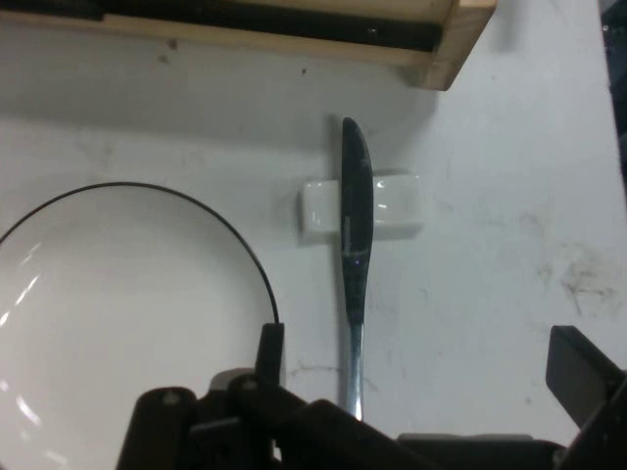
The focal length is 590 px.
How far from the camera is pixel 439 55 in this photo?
32.5 cm

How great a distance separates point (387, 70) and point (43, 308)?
254mm

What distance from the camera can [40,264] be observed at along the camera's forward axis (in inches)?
13.78

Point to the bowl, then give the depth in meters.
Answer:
(119, 313), 0.352 meters

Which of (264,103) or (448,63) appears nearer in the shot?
(448,63)

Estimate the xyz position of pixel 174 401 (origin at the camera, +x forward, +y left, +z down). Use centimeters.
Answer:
(11.9, 2.8, 3.3)

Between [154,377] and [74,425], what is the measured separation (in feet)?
0.167

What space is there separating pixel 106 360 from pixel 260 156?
0.152 meters

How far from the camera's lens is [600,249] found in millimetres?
358

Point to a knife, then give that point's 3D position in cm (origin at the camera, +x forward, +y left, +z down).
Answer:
[355,245], at (34.2, -2.4, 0.6)

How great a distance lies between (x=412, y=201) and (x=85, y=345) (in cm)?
20.9

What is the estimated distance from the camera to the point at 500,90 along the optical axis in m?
0.374

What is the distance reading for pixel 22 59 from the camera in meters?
0.383

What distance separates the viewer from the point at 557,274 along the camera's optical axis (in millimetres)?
356

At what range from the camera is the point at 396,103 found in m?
0.373

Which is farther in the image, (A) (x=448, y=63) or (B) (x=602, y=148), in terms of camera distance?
(B) (x=602, y=148)

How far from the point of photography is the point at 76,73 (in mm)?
381

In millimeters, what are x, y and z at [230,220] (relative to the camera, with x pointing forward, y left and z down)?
(364, 51, -8)
